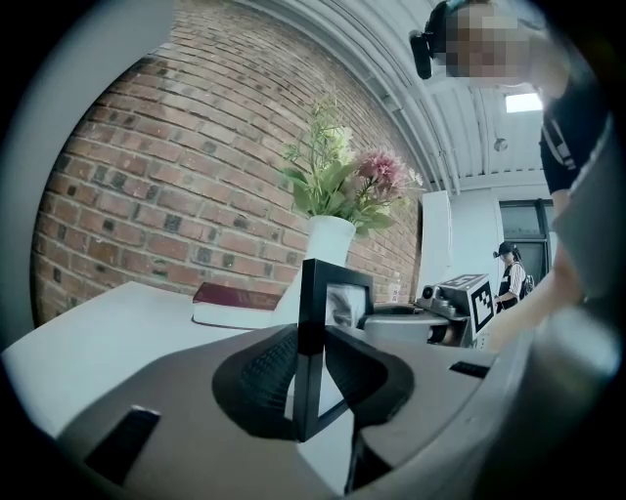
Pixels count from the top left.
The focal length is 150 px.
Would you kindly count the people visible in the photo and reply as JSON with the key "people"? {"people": 2}
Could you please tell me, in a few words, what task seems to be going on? Handling a black picture frame.
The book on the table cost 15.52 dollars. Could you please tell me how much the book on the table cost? The book on the table cost 15.52 dollars.
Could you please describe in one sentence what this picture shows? A fisheye view from a gripper shows its jaws at a black picture frame on a white table, with a book, a vase of flowers, a brick wall and two people in a bright room.
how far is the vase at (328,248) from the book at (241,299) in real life About 25.3 centimeters.
